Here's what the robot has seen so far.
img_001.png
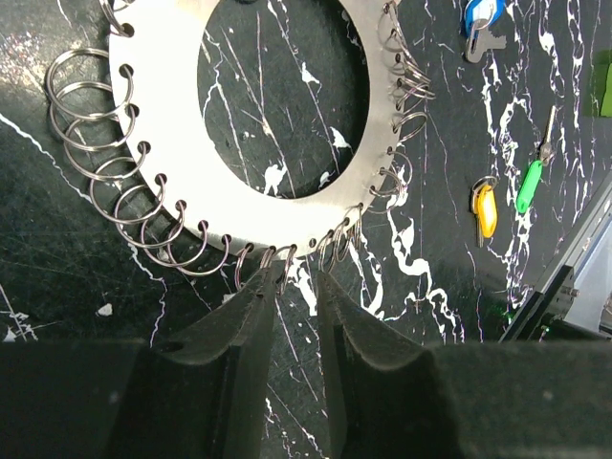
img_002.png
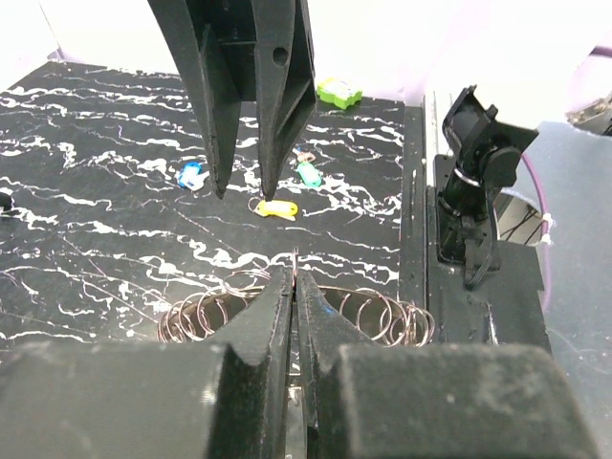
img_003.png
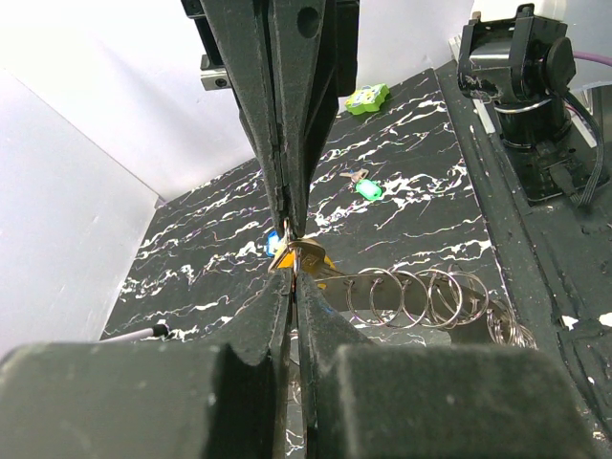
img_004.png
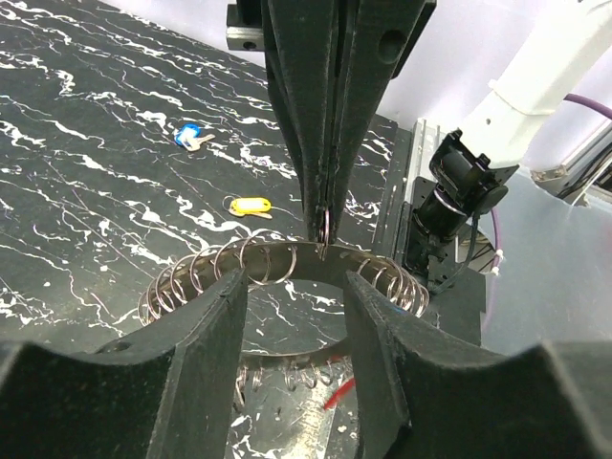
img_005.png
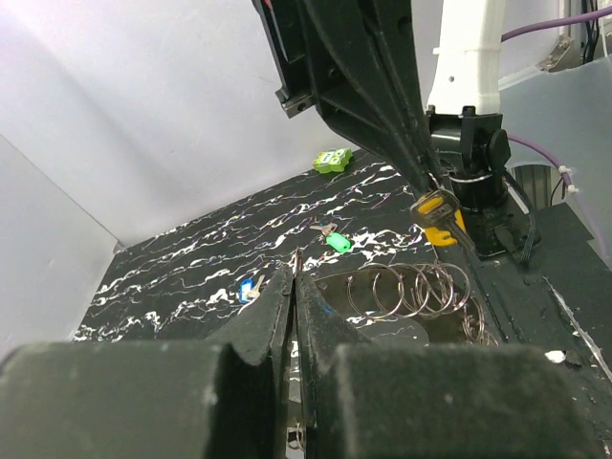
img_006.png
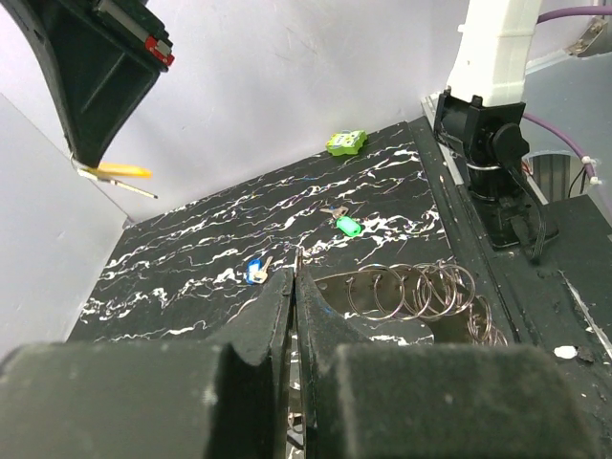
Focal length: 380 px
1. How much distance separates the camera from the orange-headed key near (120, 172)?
10.5 inches
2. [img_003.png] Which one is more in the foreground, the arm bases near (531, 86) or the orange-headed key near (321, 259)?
the orange-headed key
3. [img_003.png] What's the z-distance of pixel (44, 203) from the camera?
28.2 inches
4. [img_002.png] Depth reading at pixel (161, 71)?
28.3 inches
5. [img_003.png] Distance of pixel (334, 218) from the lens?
21.2 inches
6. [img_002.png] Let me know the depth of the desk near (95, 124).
23.5 inches
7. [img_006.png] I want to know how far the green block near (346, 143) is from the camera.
27.5 inches
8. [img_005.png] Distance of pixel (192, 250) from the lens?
30.0 inches
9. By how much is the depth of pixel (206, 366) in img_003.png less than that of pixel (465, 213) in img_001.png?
9.2 inches
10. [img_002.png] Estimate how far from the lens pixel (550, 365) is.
1.3 inches
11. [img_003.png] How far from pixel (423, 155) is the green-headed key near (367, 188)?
3.5 inches
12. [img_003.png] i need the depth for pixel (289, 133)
5.6 inches
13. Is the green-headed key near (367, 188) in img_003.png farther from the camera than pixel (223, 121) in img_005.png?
no
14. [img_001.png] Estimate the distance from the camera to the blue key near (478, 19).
8.9 inches
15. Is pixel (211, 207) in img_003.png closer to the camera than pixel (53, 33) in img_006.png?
no
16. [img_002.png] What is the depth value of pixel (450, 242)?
17.6 inches
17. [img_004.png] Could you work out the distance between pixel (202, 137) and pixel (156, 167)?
3.5 inches
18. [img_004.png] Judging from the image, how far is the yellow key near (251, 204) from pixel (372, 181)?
8.1 inches
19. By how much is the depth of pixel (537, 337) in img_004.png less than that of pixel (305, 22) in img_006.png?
6.1 inches
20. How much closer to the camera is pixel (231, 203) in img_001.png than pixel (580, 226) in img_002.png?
12.6 inches
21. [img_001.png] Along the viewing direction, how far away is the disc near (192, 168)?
5.5 inches
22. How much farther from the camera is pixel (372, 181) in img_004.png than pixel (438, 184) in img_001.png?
12.9 inches
